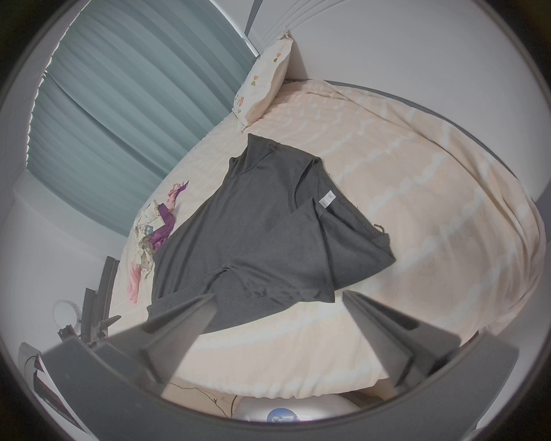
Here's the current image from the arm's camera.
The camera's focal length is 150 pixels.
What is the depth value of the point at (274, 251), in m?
0.209 m.
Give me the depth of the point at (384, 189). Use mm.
167 mm.
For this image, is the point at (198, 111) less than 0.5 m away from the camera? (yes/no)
No.
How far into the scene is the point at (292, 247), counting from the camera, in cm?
19.8 cm.
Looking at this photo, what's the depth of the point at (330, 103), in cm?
33.9 cm.
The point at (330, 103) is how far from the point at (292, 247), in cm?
41.6 cm.
